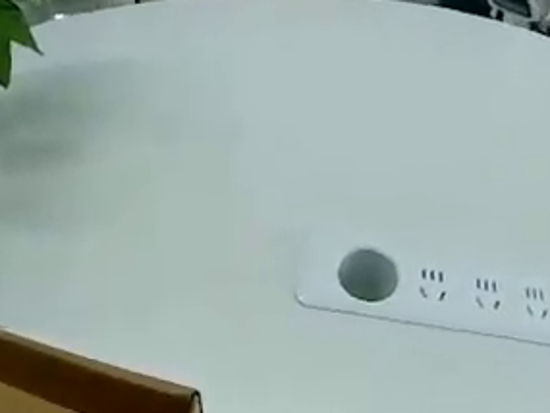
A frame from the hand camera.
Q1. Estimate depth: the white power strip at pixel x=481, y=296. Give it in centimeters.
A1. about 25.2 cm

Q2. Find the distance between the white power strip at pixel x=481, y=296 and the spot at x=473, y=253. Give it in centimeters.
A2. about 3.6 cm

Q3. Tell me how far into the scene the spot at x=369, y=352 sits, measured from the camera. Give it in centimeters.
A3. about 22.9 cm

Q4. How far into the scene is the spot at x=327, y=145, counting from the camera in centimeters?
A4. about 36.2 cm

